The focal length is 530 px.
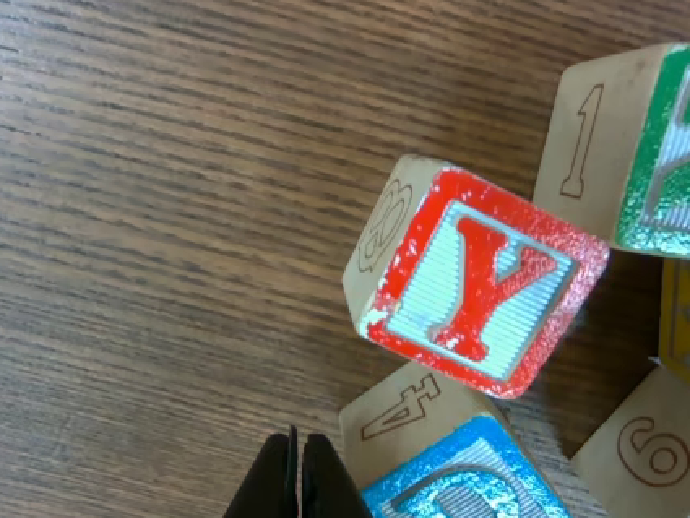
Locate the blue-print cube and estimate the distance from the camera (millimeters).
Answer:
[468,505], 92 millimeters

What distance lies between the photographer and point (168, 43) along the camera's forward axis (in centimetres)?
9.9

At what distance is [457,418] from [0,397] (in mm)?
101

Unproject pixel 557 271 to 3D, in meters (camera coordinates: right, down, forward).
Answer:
(0.033, 0.002, 0.084)

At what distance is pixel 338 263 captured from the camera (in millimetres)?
112

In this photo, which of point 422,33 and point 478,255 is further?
point 422,33

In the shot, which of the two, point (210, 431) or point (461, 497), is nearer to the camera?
point (461, 497)

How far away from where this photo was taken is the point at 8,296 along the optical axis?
10.8 cm

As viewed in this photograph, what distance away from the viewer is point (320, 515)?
64 millimetres

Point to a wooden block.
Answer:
[642,442]

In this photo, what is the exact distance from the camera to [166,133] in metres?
0.103

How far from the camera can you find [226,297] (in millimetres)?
112

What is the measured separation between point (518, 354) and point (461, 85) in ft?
0.173

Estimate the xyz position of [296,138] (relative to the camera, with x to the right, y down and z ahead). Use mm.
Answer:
(-10, -24, 105)

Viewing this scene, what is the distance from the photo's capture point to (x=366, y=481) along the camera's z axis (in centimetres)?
9.4

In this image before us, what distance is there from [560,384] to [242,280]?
7.5 centimetres

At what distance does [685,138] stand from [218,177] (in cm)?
7.9

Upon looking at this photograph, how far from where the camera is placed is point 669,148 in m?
0.081
